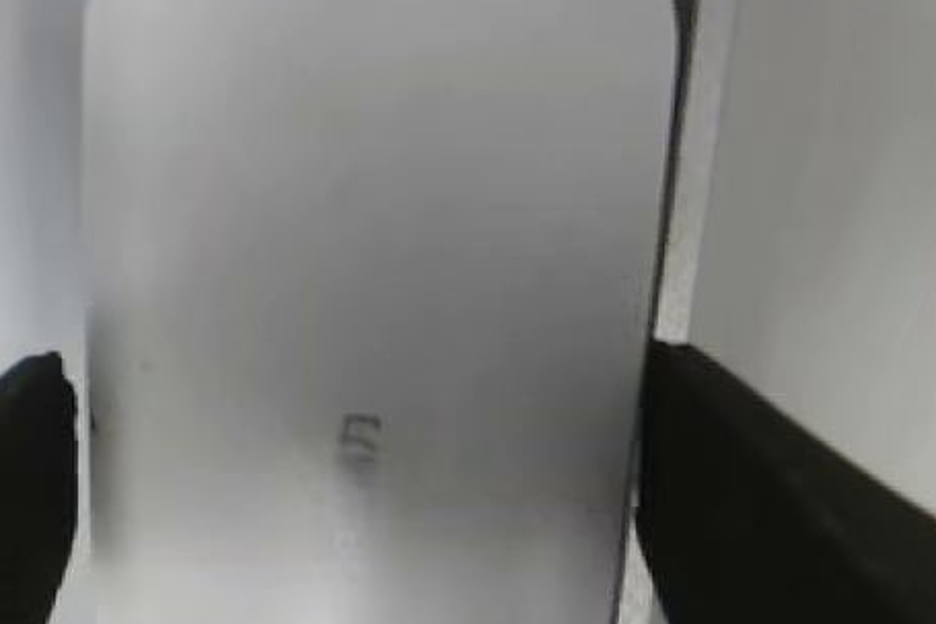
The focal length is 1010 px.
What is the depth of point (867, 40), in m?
0.138
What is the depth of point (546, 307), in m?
0.110
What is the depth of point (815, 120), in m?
0.142
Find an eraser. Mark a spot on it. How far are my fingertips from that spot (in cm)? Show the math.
Where the fingertips would meet: pixel (352, 417), depth ≈ 12.1 cm
Eraser: pixel (379, 200), depth ≈ 10.7 cm
Forward = object depth - fingertip depth = 10.7 - 12.1 = -1.4 cm
Right of the fingertips ≈ 0.3 cm
Down from the fingertips ≈ -2.6 cm
Distance = √(forward² + right² + down²) = √((-1.4)² + 0.3² + (-2.6)²) = 3.0 cm
